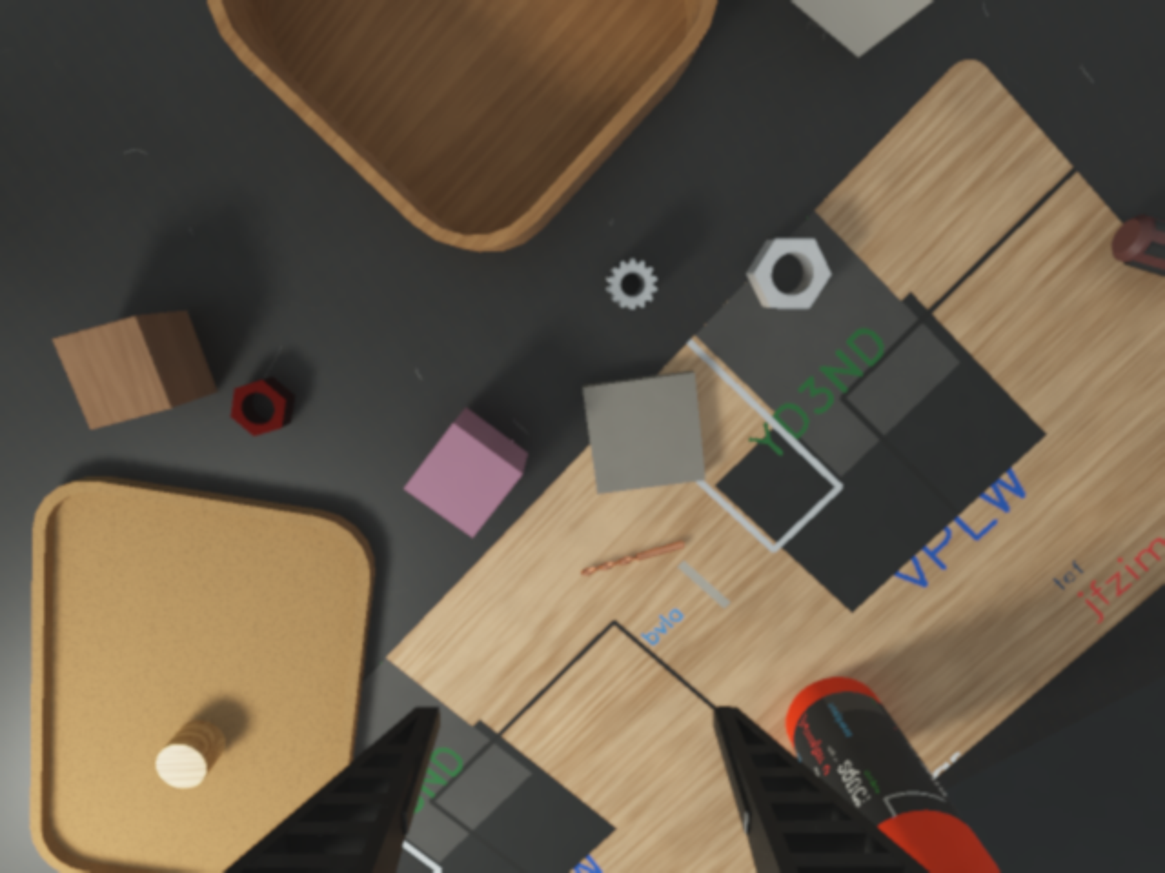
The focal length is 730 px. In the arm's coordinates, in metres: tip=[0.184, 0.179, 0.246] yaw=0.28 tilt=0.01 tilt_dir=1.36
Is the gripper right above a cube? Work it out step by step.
Cube: at (468, 471)
Where the gripper would land: (576, 465)
Gap right in the image ≈ -0.051 m
Gap up in the image ≈ 0.007 m
Image right, in the arm's axes = (cos(yaw), sin(yaw)) = (cos(0.28), sin(0.28)) = (0.961, 0.276)
Image up, in the arm's axes = (-sin(yaw), cos(yaw)) = (-0.276, 0.961)
Move = gap right × image right + gap up × image up = -0.051 × (0.961, 0.276) + 0.007 × (-0.276, 0.961) = (-0.051, -0.007) m
Goal = tip + move = (0.184, 0.179) + (-0.051, -0.007) = (0.133, 0.172) m
Distance to move = √((-0.051)² + (-0.007)²) = 0.051 m
Lined up (within 0.02 m)? 0.051 ≥ 0.02, so no
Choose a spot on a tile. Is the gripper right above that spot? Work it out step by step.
Tile: at (645, 431)
Where the gripper would land: (576, 465)
Gap right in the image ≈ 0.035 m
Gap up in the image ≈ 0.020 m
Image right, in the arm's axes = (cos(yaw), sin(yaw)) = (cos(0.28), sin(0.28)) = (0.961, 0.276)
Image up, in the arm's axes = (-sin(yaw), cos(yaw)) = (-0.276, 0.961)
Move = gap right × image right + gap up × image up = 0.035 × (0.961, 0.276) + 0.020 × (-0.276, 0.961) = (0.028, 0.029) m
Goal = tip + move = (0.184, 0.179) + (0.028, 0.029) = (0.212, 0.208) m
Distance to move = √(0.028² + 0.029²) = 0.040 m
Lined up (within 0.02 m)? 0.040 ≥ 0.02, so no
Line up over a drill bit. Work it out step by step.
Drill bit: at (638, 557)
Where the gripper would land: (576, 465)
Gap right in the image ≈ 0.033 m
Gap up in the image ≈ -0.050 m
Image right, in the arm's axes = (cos(yaw), sin(yaw)) = (cos(0.28), sin(0.28)) = (0.961, 0.276)
Image up, in the arm's axes = (-sin(yaw), cos(yaw)) = (-0.276, 0.961)
Move = gap right × image right + gap up × image up = 0.033 × (0.961, 0.276) + (-0.050) × (-0.276, 0.961) = (0.046, -0.039) m
Goal = tip + move = (0.184, 0.179) + (0.046, -0.039) = (0.230, 0.140) m
Distance to move = √(0.046² + (-0.039)²) = 0.060 m
Already lined up (within 0.02 m)? 0.060 ≥ 0.02, so no
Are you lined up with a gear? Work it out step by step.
Gear: at (645, 290)
Where the gripper would land: (576, 465)
Gap right in the image ≈ 0.033 m
Gap up in the image ≈ 0.092 m
Image right, in the arm's axes = (cos(yaw), sin(yaw)) = (cos(0.28), sin(0.28)) = (0.961, 0.276)
Image up, in the arm's axes = (-sin(yaw), cos(yaw)) = (-0.276, 0.961)
Move = gap right × image right + gap up × image up = 0.033 × (0.961, 0.276) + 0.092 × (-0.276, 0.961) = (0.006, 0.098) m
Goal = tip + move = (0.184, 0.179) + (0.006, 0.098) = (0.190, 0.277) m
Distance to move = √(0.006² + 0.098²) = 0.098 m
Lined up (within 0.02 m)? 0.098 ≥ 0.02, so no
